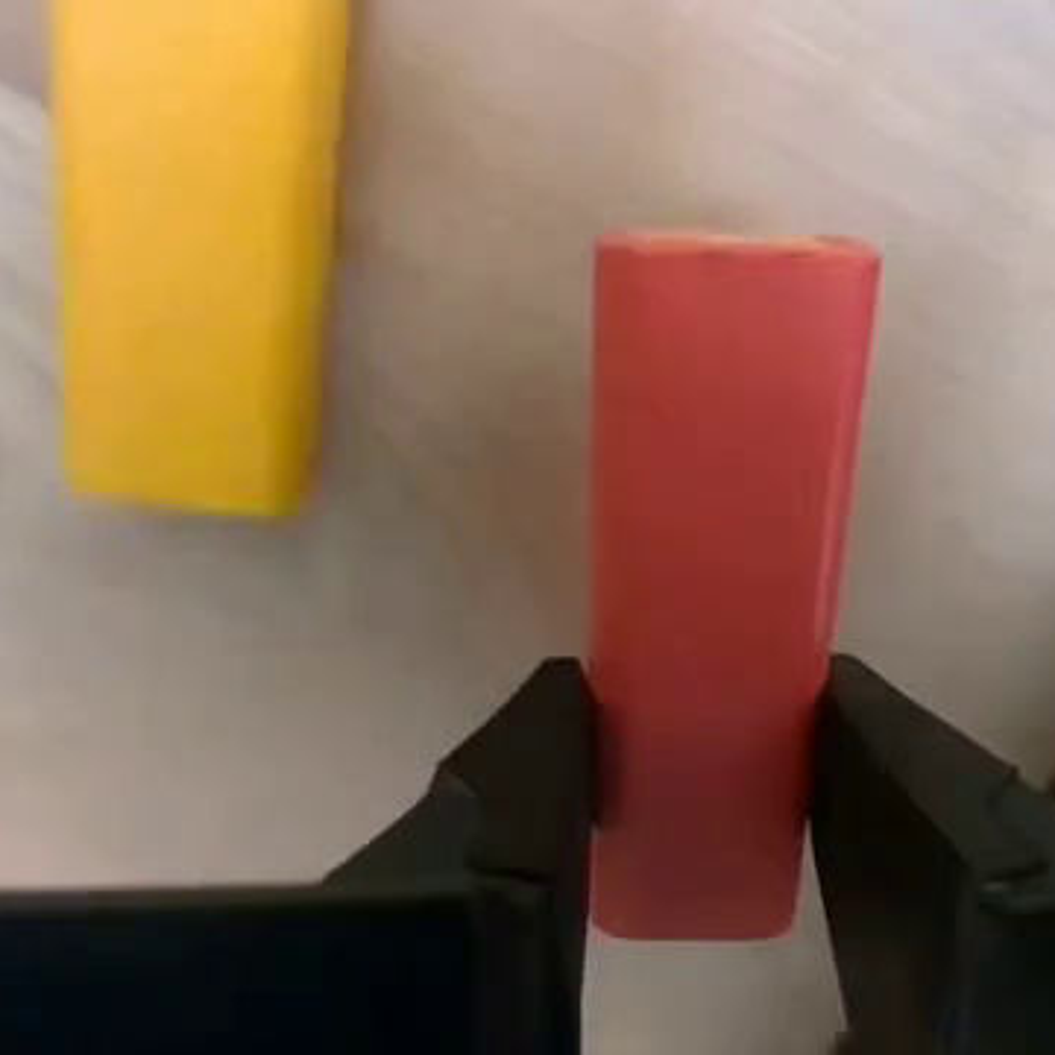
**Question:** Dragging the red block located at <731, 353> to the left in the image: toward the centre or away from the centre?
**Answer:** Toward the centre.

**Question:** After rotating the image a quarter turn to the right, would the red block located at <731, 353> sit above or below the yellow block located at <197, 106>?
**Answer:** Below.

**Question:** If only the left half of the picture were kept, would the yellow block located at <197, 106> be cropped out?
**Answer:** No.

